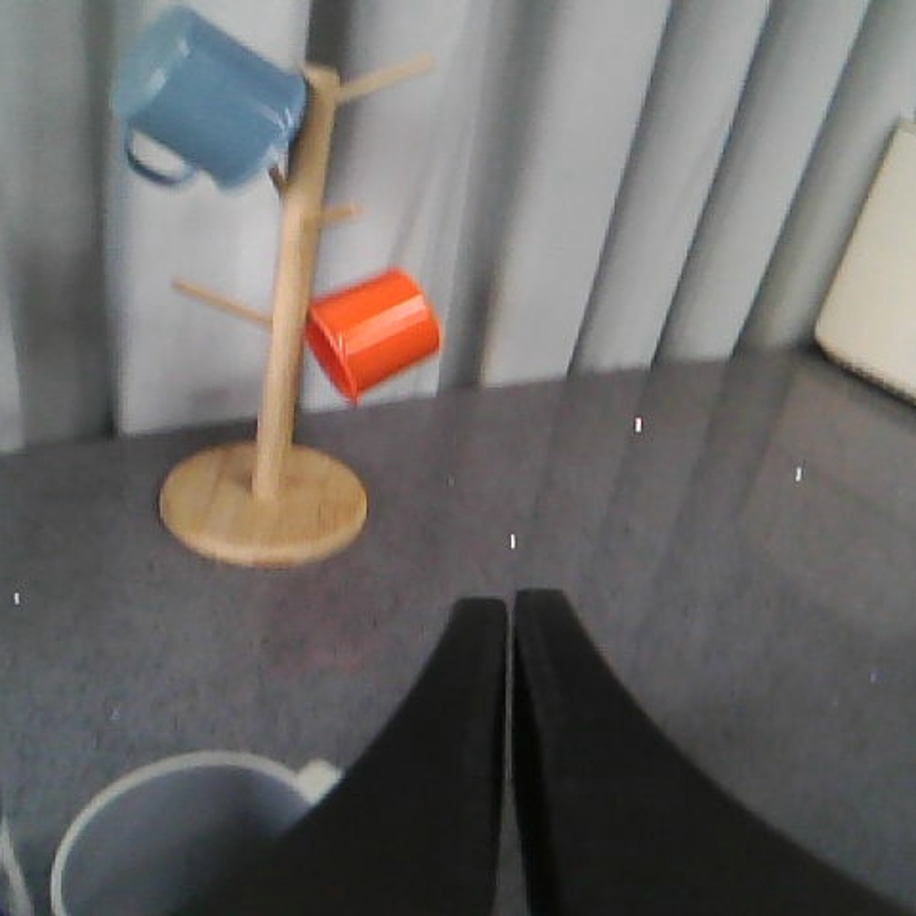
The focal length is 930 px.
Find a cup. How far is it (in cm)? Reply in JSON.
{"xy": [191, 90], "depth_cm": 43.1}
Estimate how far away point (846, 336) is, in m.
1.034
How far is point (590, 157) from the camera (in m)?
0.758
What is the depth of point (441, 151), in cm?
66.4
